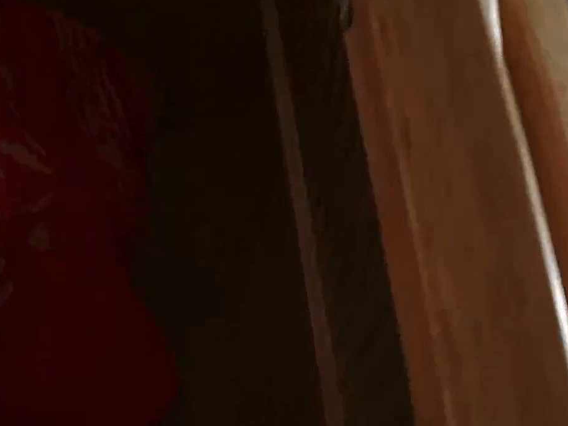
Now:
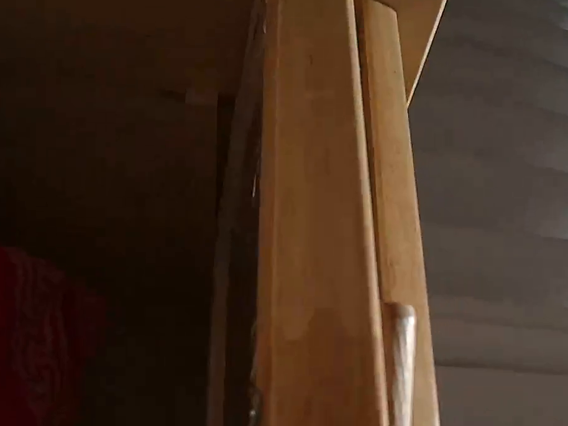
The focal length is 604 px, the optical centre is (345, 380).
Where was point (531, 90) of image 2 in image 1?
out of view
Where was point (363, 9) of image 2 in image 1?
out of view
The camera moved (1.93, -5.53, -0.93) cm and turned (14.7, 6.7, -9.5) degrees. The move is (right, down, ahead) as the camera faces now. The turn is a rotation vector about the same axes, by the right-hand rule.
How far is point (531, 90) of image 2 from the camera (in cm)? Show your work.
Same point in image 1: out of view, so can't triangulate
Depth ≈ 171.6 cm
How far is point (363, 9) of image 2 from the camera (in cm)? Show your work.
Same point in image 1: out of view, so can't triangulate
Depth ≈ 21.3 cm
